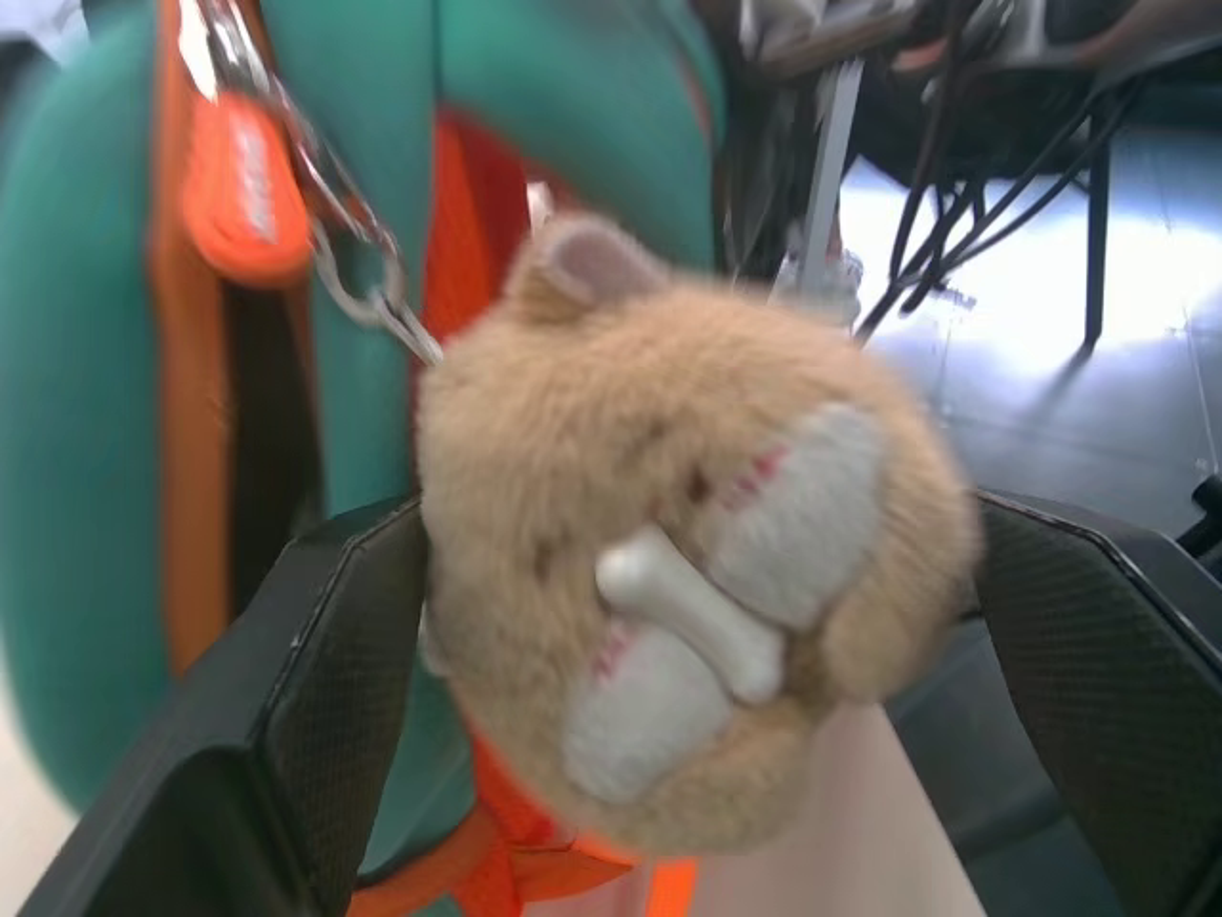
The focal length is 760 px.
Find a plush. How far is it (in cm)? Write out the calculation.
Position in the image: (688, 614)
Opposite edges: (440, 364), (861, 702)
Size in pixels = sqrt((861 - 440)^2 + (702 - 364)^2) = 540 px
Physical size ≈ 6.3 cm
Distance from the camera = focal length * physical size / size in pixels = 760 * 6.3 / 540 = 8.9 cm
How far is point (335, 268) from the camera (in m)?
0.087
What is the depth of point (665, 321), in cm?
8.6
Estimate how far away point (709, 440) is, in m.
0.081
